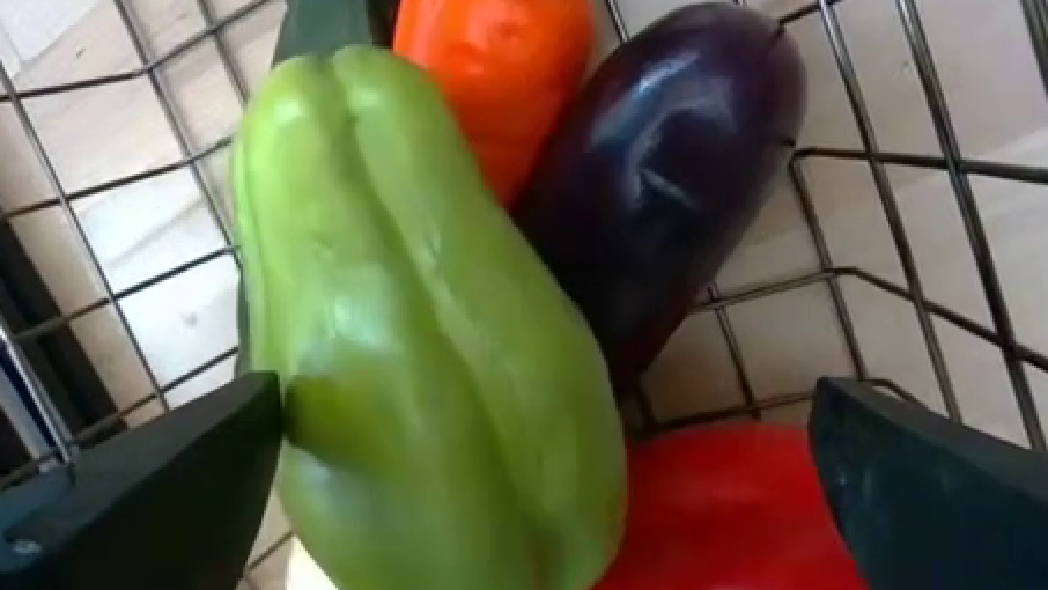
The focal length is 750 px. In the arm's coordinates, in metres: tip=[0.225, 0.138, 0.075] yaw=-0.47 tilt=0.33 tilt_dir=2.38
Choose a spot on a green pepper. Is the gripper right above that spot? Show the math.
Green pepper: pixel (426, 352)
Going straight down, the gripper lands at: (522, 411)
Error right in the image ~ -0.014 m
Error up in the image ~ 0.008 m
Image right, in the arm's axes = (cos(yaw), sin(yaw)) = (cos(-0.47), sin(-0.47)) = (0.892, -0.453)
Image up, in the arm's axes = (-sin(yaw), cos(yaw)) = (0.453, 0.892)
Move = error right * image right + error up * image up = -0.014 * (0.892, -0.453) + 0.008 * (0.453, 0.892) = (-0.009, 0.013) m
Goal = tip + move = (0.225, 0.138) + (-0.009, 0.013) = (0.216, 0.151) m
Length of the move = sqrt((-0.009)**2 + 0.013**2) = 0.016 m
Lined up (within 0.02 m)? 0.016 < 0.02, so yes
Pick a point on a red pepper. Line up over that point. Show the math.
Red pepper: pixel (725, 561)
Going straight down, the gripper lands at: (522, 411)
Error right in the image ~ 0.032 m
Error up in the image ~ -0.044 m
Image right, in the arm's axes = (cos(yaw), sin(yaw)) = (cos(-0.47), sin(-0.47)) = (0.892, -0.453)
Image up, in the arm's axes = (-sin(yaw), cos(yaw)) = (0.453, 0.892)
Move = error right * image right + error up * image up = 0.032 * (0.892, -0.453) + (-0.044) * (0.453, 0.892) = (0.009, -0.054) m
Goal = tip + move = (0.225, 0.138) + (0.009, -0.054) = (0.234, 0.084) m
Length of the move = sqrt(0.009**2 + (-0.054)**2) = 0.055 m
Lined up to begin with (within 0.02 m)? 0.055 >= 0.02, so no
